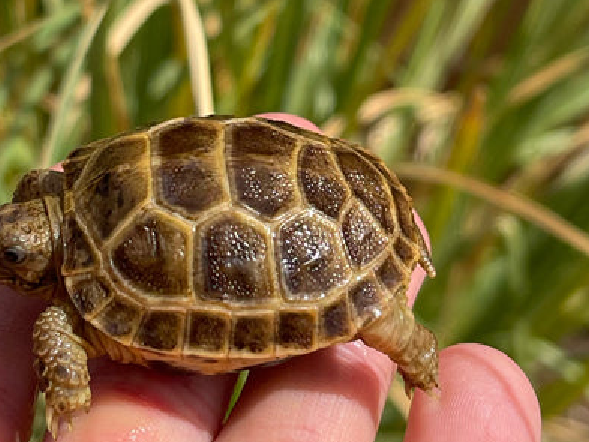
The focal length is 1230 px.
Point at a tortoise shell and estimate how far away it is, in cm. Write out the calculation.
Pixel: (234, 240)
Opposite edges: (63, 237), (423, 243)
Size in pixels = sqrt((423 - 63)^2 + (243 - 237)^2) = 360 px
Actual size ≈ 4.1 cm
Depth = focal length * actual size / size in pixels = 1230 * 4.1 / 360 = 14.0 cm
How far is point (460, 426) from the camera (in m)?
0.141
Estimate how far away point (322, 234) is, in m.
0.140
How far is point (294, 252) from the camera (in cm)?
13.9
